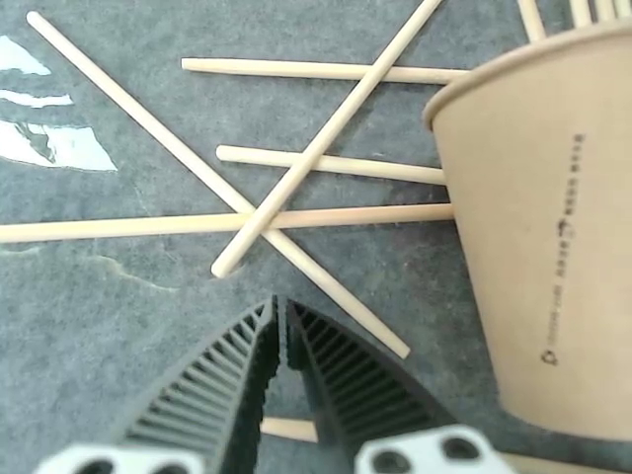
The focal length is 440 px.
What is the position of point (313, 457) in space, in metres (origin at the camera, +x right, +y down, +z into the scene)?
(0.000, 0.069, 0.140)

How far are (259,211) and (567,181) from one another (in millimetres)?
96

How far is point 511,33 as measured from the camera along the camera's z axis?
182mm

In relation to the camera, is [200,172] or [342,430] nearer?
[342,430]

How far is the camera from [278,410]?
14.4 centimetres

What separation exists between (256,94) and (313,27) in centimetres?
3.8

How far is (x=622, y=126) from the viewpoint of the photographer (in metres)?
0.082

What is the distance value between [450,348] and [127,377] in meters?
0.107

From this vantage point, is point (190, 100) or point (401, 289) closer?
point (401, 289)

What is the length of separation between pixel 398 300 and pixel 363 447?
0.272 ft

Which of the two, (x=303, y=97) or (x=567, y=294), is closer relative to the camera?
(x=567, y=294)

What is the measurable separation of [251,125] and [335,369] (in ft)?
0.355

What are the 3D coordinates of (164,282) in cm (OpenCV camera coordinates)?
(-5.2, 1.6, 15.5)

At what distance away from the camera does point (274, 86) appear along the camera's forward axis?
17.6 cm

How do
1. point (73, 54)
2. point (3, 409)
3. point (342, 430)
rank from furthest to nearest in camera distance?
point (73, 54)
point (3, 409)
point (342, 430)

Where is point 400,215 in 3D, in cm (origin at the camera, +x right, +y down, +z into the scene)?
(3.0, -0.8, 15.9)

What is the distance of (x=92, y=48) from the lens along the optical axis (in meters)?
0.180

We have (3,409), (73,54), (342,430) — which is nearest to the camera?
(342,430)

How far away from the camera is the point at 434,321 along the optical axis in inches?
5.95

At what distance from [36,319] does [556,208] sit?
0.160 meters

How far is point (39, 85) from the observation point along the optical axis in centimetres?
17.6

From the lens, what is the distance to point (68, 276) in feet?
0.512

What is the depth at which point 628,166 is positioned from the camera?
8.2 centimetres
